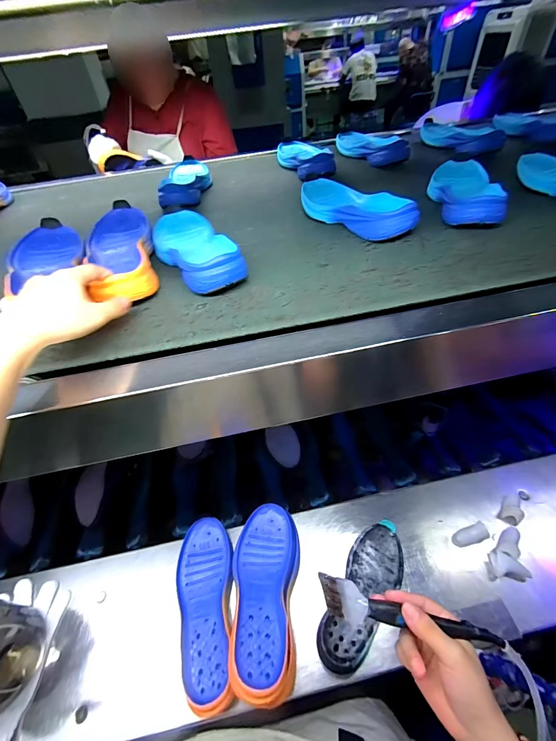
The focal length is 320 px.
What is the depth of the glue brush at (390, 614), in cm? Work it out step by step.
Edge pixels: (319, 581), (504, 646)
Actual span across the view ≈ 19.2 cm
Span in pixels = √((504 - 319)² + (646 - 581)²) = 196 px
Depth = focal length · actual span / span in pixels = 320 · 19.2 / 196 = 31.3 cm
